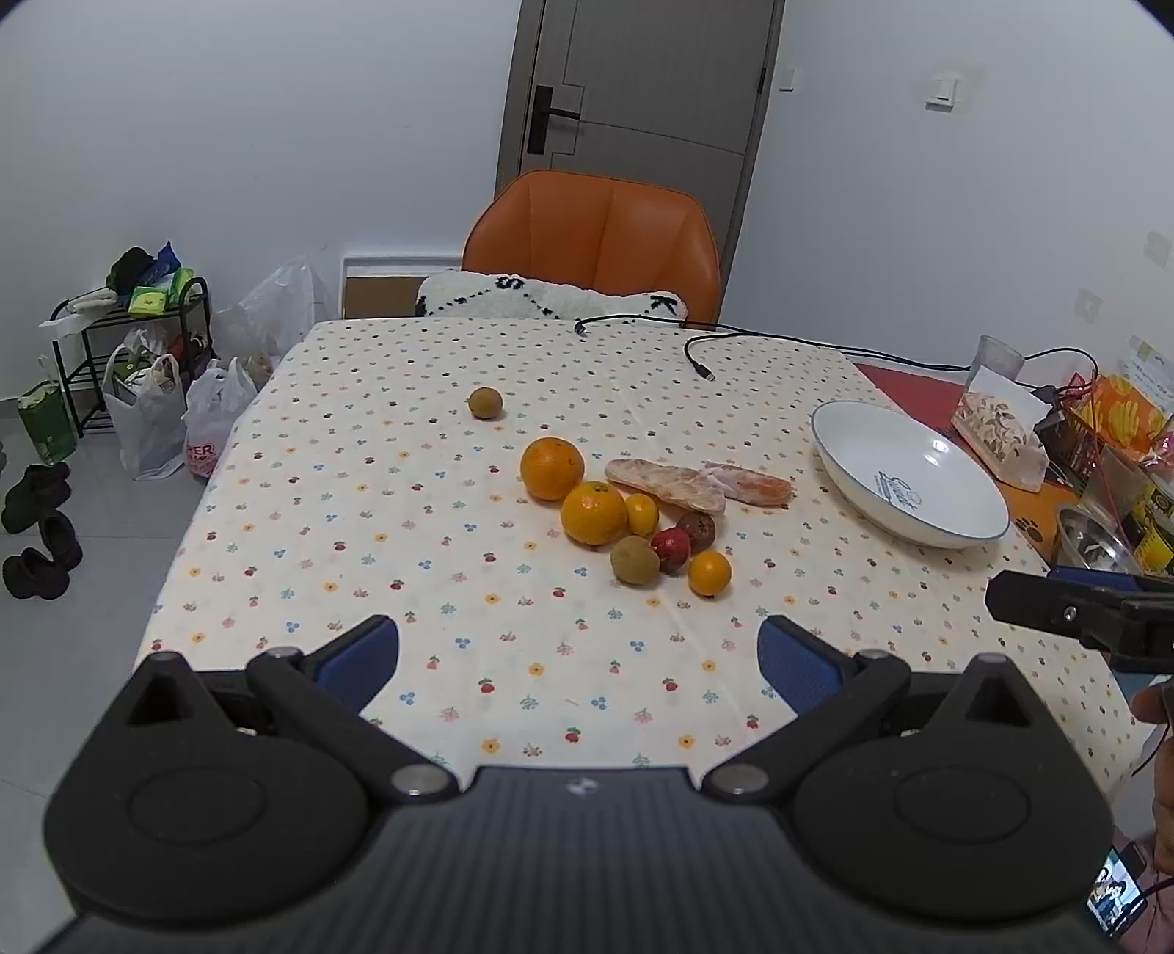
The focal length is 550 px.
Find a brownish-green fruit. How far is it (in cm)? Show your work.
Position in the image: (633, 561)
Edges: (610, 560), (660, 560)
Size in the image = 660 - 610 = 50 px
Physical size ≈ 2.8 cm
Depth = focal length × physical size / size in the image = 550 × 2.8 / 50 = 30.8 cm
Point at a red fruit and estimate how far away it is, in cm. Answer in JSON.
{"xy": [670, 544], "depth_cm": 31.4}
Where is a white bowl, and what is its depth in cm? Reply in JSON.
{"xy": [910, 481], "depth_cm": 45.1}
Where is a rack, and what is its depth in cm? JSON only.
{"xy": [202, 303], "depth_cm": 143.2}
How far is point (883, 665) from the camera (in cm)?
8.5
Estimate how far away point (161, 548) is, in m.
1.188
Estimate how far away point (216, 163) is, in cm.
123.4
